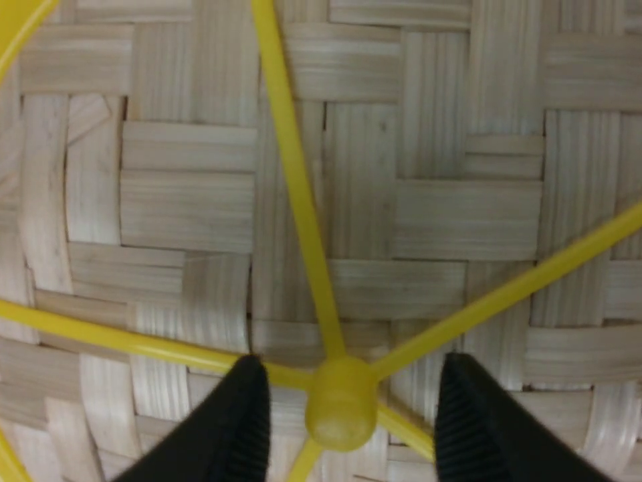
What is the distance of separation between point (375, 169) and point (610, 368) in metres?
0.065

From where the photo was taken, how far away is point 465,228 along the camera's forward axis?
0.124m

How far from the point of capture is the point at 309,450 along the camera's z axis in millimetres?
138

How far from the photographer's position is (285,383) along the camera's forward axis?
133 mm

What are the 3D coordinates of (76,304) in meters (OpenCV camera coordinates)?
(-0.054, 0.014, 0.136)

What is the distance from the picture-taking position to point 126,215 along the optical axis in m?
0.127

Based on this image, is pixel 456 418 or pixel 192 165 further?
pixel 192 165

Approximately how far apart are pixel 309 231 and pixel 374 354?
31 mm

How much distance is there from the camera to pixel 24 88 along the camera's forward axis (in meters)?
0.126

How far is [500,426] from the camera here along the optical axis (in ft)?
0.286

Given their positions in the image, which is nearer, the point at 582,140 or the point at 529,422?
the point at 529,422

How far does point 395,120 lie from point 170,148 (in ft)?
0.151

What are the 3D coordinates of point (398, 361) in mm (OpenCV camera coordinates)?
(17, 26, 131)

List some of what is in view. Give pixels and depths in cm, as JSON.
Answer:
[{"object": "hub", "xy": [341, 409], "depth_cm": 12.1}]

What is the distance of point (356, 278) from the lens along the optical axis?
0.129 m

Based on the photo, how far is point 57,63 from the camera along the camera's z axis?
0.124m

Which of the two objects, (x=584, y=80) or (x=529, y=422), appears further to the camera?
(x=584, y=80)

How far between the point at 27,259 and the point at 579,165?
0.389 ft
